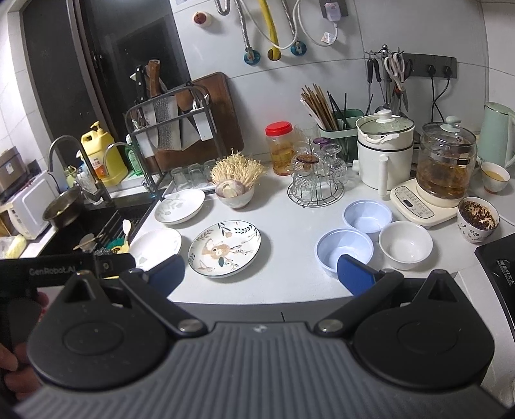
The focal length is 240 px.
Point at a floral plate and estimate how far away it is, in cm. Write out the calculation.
Pixel: (226, 248)
Edge pixels: (190, 266), (258, 230)
Size in pixels = sqrt((258 - 190)^2 + (266 - 230)^2) = 77 px
Actual size ≈ 18.5 cm
Distance = focal length * actual size / size in pixels = 240 * 18.5 / 77 = 57.7 cm
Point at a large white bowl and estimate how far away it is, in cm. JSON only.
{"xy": [181, 205], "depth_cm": 79.9}
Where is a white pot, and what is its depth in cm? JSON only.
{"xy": [383, 163], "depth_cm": 52.5}
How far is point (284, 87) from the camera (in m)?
0.754
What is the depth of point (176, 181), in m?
0.881
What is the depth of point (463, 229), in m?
0.389
